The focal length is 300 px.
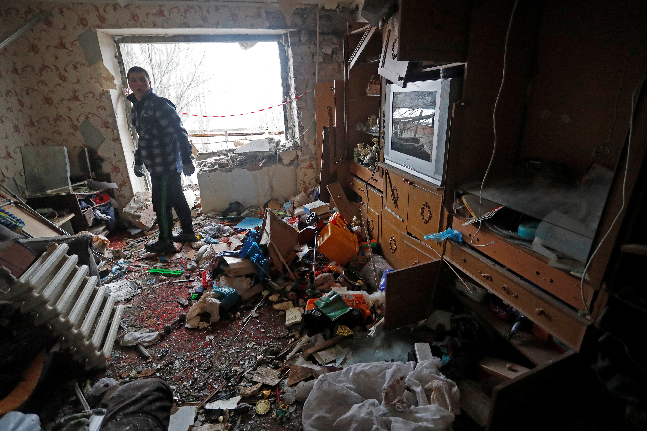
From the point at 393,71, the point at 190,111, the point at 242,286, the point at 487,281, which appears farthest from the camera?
the point at 190,111

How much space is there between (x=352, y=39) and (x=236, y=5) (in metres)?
1.44

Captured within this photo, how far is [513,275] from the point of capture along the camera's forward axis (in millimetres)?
1284

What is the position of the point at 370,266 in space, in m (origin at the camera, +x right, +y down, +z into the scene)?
(0.37, 0.41, 2.41)

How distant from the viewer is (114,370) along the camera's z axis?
164 centimetres

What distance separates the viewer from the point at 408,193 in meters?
2.05

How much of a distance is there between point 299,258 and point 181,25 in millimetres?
2754

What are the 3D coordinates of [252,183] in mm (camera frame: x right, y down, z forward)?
(-929, -421, 3971)

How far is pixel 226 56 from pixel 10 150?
2.91 meters

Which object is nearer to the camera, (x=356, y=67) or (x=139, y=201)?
(x=356, y=67)

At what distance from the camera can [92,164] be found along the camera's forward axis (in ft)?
11.5

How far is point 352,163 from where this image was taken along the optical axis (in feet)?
10.3

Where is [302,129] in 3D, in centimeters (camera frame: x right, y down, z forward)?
(-26, -108, 383)

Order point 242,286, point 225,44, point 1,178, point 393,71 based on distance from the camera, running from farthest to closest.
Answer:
1. point 225,44
2. point 1,178
3. point 242,286
4. point 393,71

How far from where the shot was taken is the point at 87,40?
3.12m

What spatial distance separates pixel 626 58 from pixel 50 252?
270 centimetres

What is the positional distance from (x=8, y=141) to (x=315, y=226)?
123 inches

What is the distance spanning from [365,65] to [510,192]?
2046mm

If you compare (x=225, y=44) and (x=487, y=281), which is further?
(x=225, y=44)

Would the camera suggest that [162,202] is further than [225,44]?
No

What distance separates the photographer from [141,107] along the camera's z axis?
2734 millimetres

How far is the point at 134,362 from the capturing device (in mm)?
1786

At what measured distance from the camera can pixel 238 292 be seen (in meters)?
2.26
